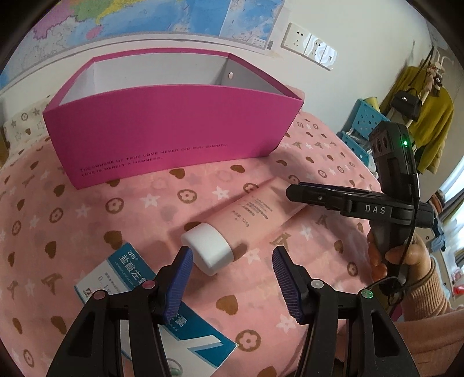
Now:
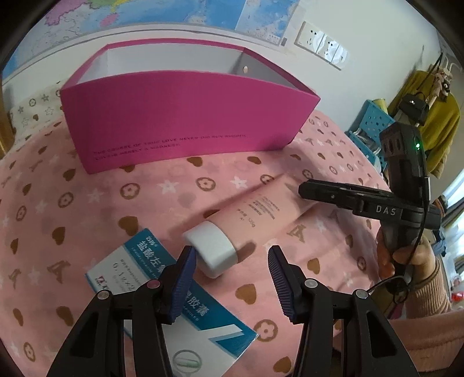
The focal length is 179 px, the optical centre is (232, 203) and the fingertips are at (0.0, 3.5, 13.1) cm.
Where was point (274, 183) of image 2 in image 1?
[260, 189]
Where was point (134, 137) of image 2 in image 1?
[118, 153]
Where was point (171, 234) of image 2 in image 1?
[152, 247]
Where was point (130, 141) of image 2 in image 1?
[113, 157]
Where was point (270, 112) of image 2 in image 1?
[251, 120]
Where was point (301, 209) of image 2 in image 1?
[287, 214]
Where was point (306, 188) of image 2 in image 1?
[293, 190]
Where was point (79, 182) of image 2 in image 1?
[68, 197]
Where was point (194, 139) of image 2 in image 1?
[175, 151]
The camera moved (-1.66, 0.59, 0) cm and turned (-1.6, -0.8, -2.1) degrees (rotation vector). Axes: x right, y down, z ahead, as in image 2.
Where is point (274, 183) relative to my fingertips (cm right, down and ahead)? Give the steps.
In image 1: (260, 189)
Lens distortion: too large to triangulate
Depth by eye ≈ 18.1 cm
Right of the camera ≈ 4.4 cm
Down from the camera ≈ -2.1 cm
Offset = (right, down, depth) - fingertips = (4.4, -2.1, 18.1) - (0.0, 3.5, 13.1) = (4.4, -5.6, 5.0) cm
Between the fingers? no
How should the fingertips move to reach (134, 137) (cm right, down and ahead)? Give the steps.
In image 1: (118, 153)
Lens distortion: too large to triangulate
Depth by eye ≈ 14.4 cm
Right of the camera ≈ -9.4 cm
Down from the camera ≈ -6.3 cm
Offset = (right, down, depth) - fingertips = (-9.4, -6.3, 14.4) - (0.0, 3.5, 13.1) = (-9.4, -9.8, 1.3) cm
Between the fingers? no
